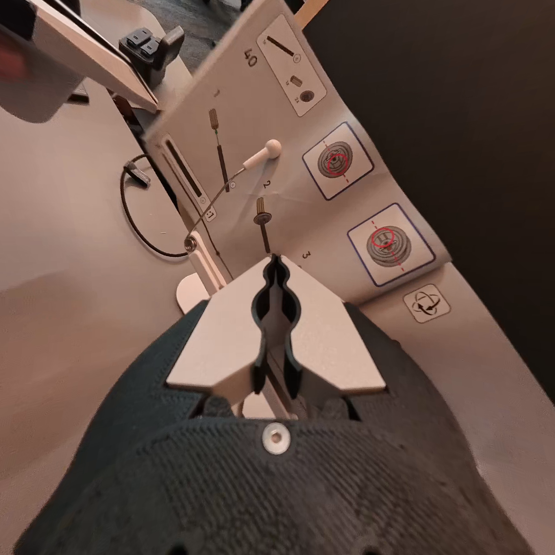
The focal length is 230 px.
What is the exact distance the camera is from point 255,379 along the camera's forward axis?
72 mm

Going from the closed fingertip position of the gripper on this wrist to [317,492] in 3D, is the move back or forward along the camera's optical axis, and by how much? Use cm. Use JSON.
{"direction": "back", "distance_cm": 11.0}

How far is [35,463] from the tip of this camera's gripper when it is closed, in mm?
258

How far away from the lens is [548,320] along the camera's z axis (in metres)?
0.110

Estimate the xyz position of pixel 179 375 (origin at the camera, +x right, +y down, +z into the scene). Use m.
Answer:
(-0.028, 0.028, 0.066)

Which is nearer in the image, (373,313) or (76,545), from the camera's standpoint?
(76,545)

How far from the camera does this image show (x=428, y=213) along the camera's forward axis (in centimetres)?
12.5

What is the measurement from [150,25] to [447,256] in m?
0.693

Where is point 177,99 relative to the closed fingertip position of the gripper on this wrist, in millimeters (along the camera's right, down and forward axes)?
(-72, -114, 16)

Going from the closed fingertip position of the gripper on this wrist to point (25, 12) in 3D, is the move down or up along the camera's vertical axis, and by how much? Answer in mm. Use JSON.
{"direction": "up", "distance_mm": 101}

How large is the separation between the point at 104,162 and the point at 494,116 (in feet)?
1.309

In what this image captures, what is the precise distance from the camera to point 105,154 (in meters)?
0.317

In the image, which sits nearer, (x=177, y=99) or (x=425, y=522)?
(x=425, y=522)

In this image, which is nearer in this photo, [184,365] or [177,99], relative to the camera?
[184,365]

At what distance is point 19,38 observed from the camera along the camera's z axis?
108mm

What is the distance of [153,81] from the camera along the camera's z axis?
15.37 inches

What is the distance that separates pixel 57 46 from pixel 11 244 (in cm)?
21.2

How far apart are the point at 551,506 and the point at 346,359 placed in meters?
0.150

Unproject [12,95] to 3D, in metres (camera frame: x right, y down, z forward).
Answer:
(-0.142, -0.098, 0.125)

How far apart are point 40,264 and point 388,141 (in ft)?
1.075

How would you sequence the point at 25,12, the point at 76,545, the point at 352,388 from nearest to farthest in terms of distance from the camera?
1. the point at 76,545
2. the point at 352,388
3. the point at 25,12

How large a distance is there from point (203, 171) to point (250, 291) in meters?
0.118

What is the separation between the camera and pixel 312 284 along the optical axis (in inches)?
4.12

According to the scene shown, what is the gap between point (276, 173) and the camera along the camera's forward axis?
0.494 ft

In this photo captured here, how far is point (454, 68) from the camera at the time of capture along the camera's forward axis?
0.381 feet

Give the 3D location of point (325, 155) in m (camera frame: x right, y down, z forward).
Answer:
(0.028, -0.072, 0.137)

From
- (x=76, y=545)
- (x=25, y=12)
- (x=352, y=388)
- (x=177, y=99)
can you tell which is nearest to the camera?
(x=76, y=545)
